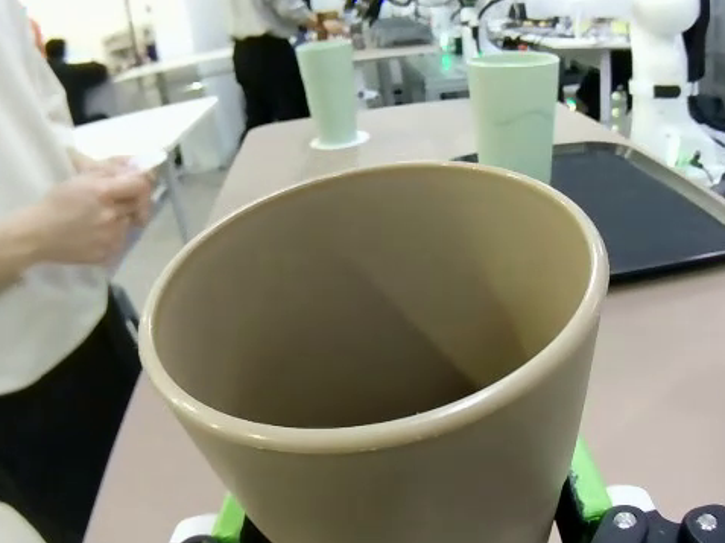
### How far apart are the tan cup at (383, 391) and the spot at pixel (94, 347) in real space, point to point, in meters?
0.557 m

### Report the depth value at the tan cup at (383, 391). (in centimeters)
14.5 cm

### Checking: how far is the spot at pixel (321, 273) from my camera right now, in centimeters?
12.4 cm

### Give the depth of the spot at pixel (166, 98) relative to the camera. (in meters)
4.090 m

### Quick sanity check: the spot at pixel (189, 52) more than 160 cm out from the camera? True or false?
True

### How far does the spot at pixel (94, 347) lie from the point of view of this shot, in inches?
23.5 in

